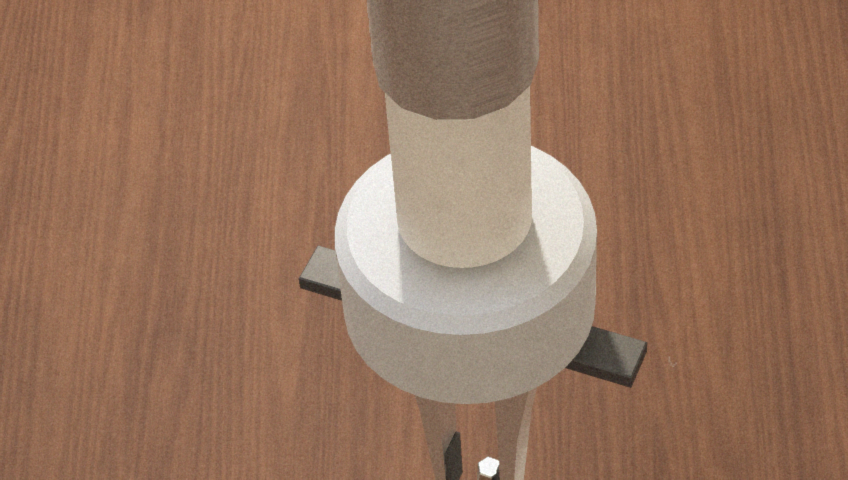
How far apart are pixel 657,219 and pixel 354,248 in real space, point to point (mm)? 376 millimetres
How far apart are pixel 357,103 and pixel 204,383 in real space, point to point (mm)? 162 millimetres
How far apart are pixel 449,144 and pixel 457,75 in real space, point to point (mm)? 29 millimetres
how far away is pixel 657,219 from the camera in this shot
In mm, please. 971 millimetres
Let me know the depth of pixel 716,75. In mm, please. 1009 millimetres
What's the distance to pixel 457,75 from the camera position (mm)? 542 millimetres
